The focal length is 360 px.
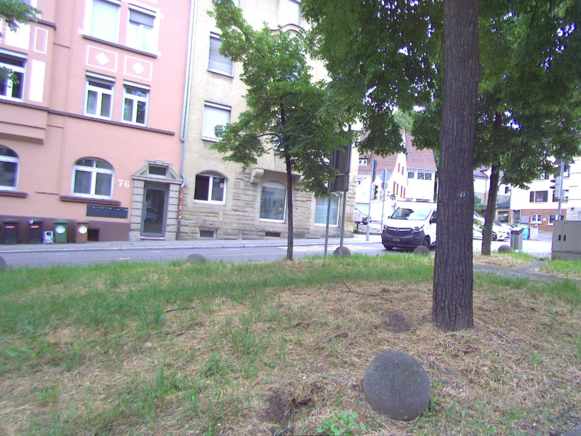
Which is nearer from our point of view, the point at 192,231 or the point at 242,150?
the point at 242,150

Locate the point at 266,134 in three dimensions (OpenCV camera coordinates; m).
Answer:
(-0.58, -1.97, 8.87)

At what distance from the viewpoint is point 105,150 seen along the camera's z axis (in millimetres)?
15838

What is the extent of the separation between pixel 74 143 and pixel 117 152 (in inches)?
60.7

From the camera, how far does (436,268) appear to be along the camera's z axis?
393 centimetres

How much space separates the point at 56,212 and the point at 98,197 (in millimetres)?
1596

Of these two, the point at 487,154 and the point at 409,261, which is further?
the point at 487,154

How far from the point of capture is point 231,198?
18.3 metres

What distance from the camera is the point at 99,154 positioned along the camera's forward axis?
15.8 metres

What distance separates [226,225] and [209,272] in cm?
1173

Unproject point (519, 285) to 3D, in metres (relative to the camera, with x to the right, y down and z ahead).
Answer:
(3.96, 1.12, 5.91)

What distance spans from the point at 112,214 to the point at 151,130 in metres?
3.92

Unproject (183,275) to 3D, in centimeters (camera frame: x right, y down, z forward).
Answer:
(-175, 92, 602)

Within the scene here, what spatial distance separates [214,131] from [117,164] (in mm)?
9917

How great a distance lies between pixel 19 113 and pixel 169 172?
5.65 m

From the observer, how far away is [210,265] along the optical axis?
6.95 metres

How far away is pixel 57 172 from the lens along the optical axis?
15.2 meters

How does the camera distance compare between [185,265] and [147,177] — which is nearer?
[185,265]

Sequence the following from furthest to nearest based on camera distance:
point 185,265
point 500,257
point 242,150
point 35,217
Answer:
point 35,217
point 500,257
point 242,150
point 185,265

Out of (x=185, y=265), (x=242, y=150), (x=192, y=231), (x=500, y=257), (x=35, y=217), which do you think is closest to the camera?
(x=185, y=265)

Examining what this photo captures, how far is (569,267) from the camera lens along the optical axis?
29.1ft

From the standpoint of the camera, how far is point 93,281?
574 centimetres

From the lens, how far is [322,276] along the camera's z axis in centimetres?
607
